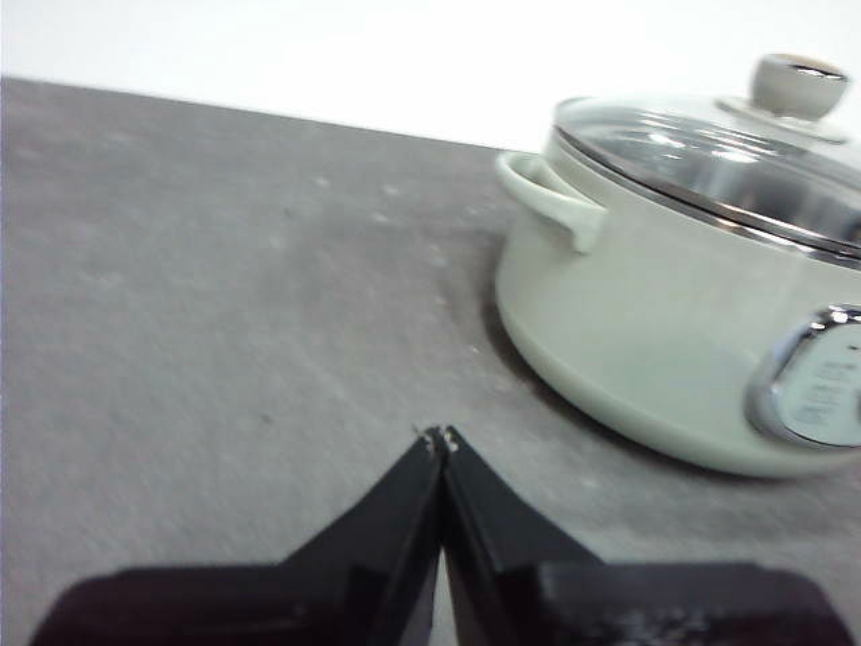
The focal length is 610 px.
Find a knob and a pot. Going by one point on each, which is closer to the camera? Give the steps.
Knob: at (794, 86), depth: about 30.7 cm
Pot: at (680, 269), depth: about 26.9 cm
Depths: 26.9 < 30.7
Answer: pot
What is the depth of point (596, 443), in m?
0.33
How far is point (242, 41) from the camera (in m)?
0.69
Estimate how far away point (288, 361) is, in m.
0.34
